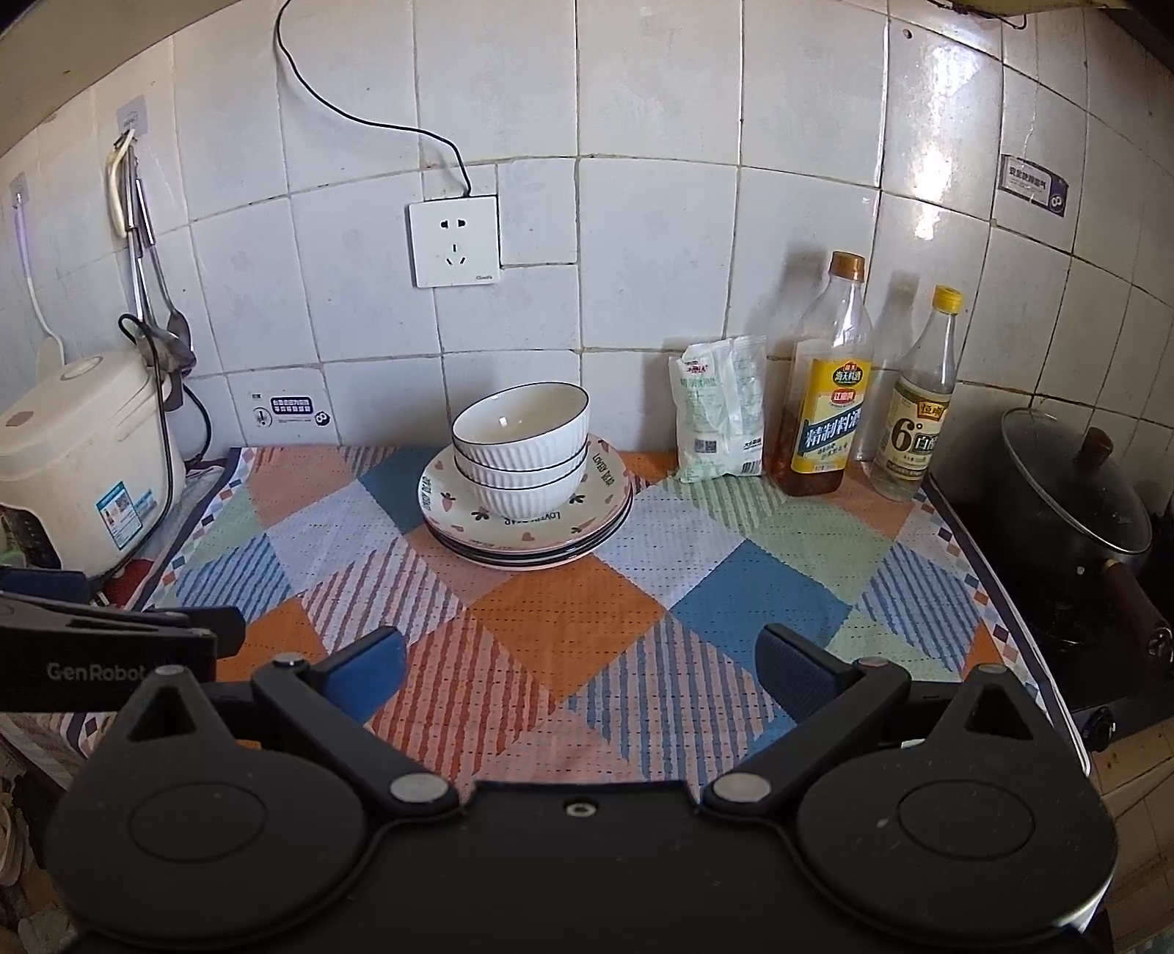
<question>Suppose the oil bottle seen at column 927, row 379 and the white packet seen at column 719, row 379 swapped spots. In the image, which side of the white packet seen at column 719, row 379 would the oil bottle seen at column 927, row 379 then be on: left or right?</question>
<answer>left</answer>
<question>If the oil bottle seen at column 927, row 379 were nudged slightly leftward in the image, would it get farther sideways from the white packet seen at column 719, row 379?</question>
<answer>no</answer>
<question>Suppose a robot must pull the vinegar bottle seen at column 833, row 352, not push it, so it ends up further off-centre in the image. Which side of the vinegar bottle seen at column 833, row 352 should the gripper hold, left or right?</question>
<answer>right</answer>
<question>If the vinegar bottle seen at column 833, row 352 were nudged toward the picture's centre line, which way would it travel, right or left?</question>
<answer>left</answer>
